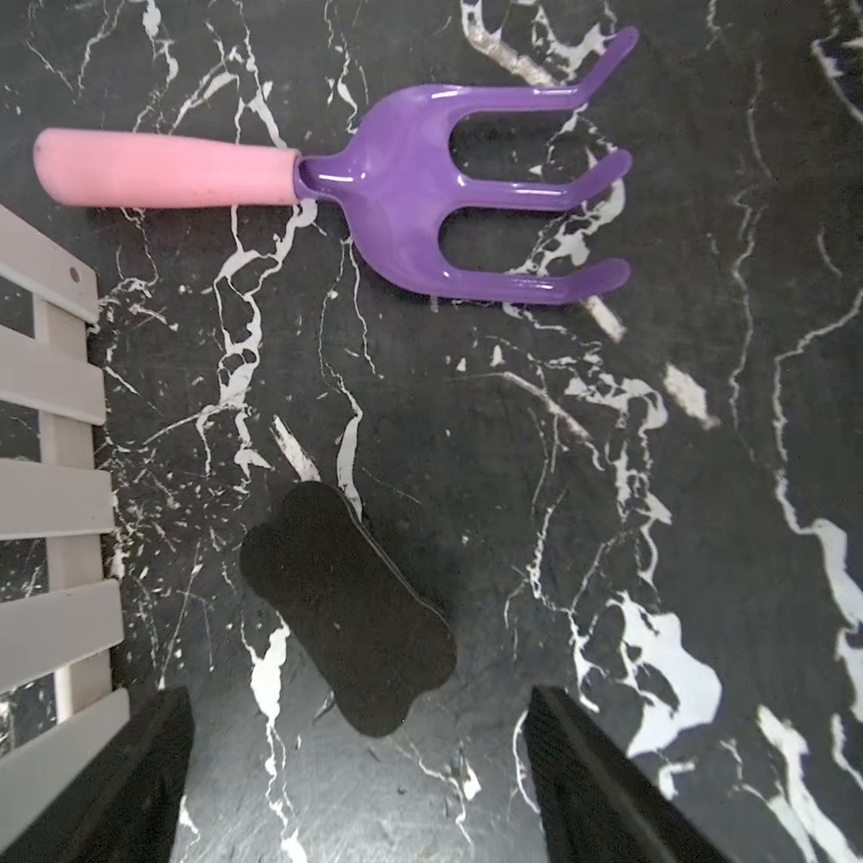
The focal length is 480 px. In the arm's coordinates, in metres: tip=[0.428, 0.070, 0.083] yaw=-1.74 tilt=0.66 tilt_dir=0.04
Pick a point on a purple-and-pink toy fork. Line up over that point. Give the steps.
Purple-and-pink toy fork: at (398, 184)
Going straight down, the gripper lands at: (395, 640)
Offset right in the picture ≈ 0.004 m
Offset up in the picture ≈ 0.144 m
Picture right, in the arm's axes = (cos(yaw), sin(yaw)) = (cos(-1.74), sin(-1.74)) = (-0.168, -0.986)
Picture up, in the arm's axes = (-sin(yaw), cos(yaw)) = (0.986, -0.168)
Move = offset right · picture right + offset up · picture up = 0.004 · (-0.168, -0.986) + 0.144 · (0.986, -0.168) = (0.141, -0.028) m
Target = tip + move = (0.428, 0.070) + (0.141, -0.028) = (0.569, 0.042) m
Distance to move = √(0.141² + (-0.028)²) = 0.144 m
Lined up before the move (within 0.02 m)? 0.144 ≥ 0.02, so no
